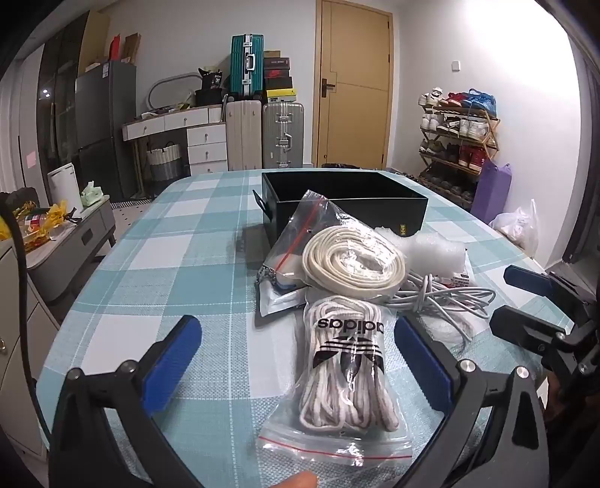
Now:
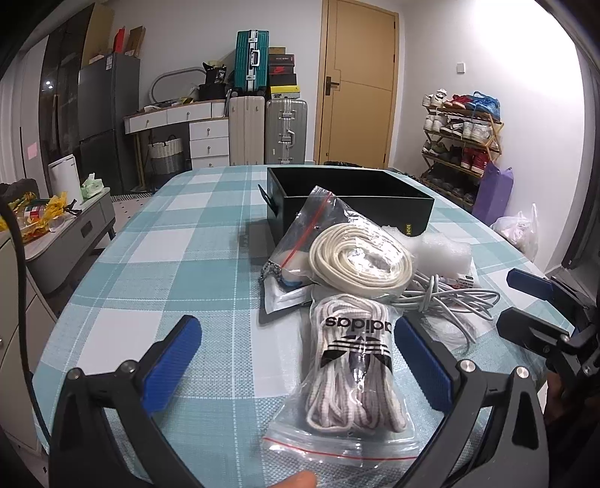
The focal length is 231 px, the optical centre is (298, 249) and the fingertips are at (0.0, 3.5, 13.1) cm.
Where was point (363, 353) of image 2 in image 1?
[355, 353]
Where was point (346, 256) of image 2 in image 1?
[338, 258]
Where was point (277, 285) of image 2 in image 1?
[272, 288]
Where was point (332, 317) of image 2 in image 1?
[324, 318]
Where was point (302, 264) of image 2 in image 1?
[295, 267]
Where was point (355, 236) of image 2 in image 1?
[347, 238]
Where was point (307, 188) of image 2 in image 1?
[300, 192]
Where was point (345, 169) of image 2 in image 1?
[338, 172]
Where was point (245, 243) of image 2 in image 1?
[241, 248]
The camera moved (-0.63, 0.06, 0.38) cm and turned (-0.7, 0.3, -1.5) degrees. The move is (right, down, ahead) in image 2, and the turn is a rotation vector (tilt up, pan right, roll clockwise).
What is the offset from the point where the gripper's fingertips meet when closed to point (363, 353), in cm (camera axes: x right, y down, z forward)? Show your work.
Match in image 1: (355, 353)
Lens distortion: too large to triangulate
Depth by eye ≈ 11.3 cm
Right of the camera ≈ 3.6 cm
Down from the camera ≈ 5.6 cm
Offset = (right, down, depth) − fingertips = (3.6, 5.6, 11.3) − (0.0, 3.5, 13.1) = (3.6, 2.1, -1.8) cm
If I closed now, would that point be between the fingertips? maybe
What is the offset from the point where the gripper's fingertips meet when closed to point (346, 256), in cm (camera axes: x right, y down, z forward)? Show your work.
Match in image 1: (338, 258)
Lens distortion: small
Corrected for the turn = (338, 258) rotated by (0.7, -0.3, 1.5) degrees = (337, 256)
Shift in x = 337 − 346 = -9 px, too small to triangulate
Depth by eye ≈ 17.0 cm
Right of the camera = (x − centre x) × depth ÷ focal length = (346 − 298) × 17.0 ÷ 231 = 3.5 cm
Down from the camera = (y − centre y) × depth ÷ focal length = (256 − 249) × 17.0 ÷ 231 = 0.5 cm
Offset = (right, down, depth) − fingertips = (3.5, 0.5, 17.0) − (0.0, 3.5, 13.1) = (3.5, -3.0, 3.9) cm
If I closed now, would that point be between the fingertips? no
